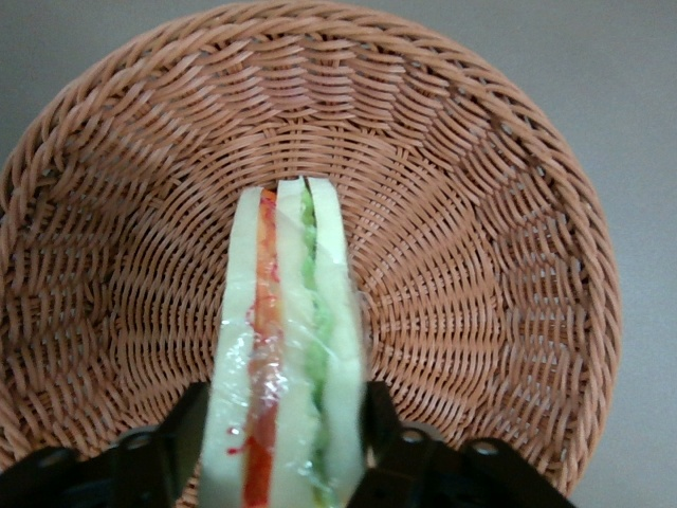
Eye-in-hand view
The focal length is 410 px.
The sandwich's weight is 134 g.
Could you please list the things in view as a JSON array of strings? ["wicker basket", "wrapped sandwich", "black gripper jaws", "grey surface"]
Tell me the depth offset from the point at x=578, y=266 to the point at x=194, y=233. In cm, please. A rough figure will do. around 3 centimeters
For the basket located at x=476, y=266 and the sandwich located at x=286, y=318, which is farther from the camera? the basket
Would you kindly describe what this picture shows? A black gripper is positioned around a plastic-wrapped sandwich with red and green fillings, above a round woven basket on a grey surface.
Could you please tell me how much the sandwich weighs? 134 g
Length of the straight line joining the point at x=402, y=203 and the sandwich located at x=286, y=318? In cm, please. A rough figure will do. around 10 centimeters
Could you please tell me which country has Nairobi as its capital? Kenya
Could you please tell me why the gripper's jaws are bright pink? They're actually black.
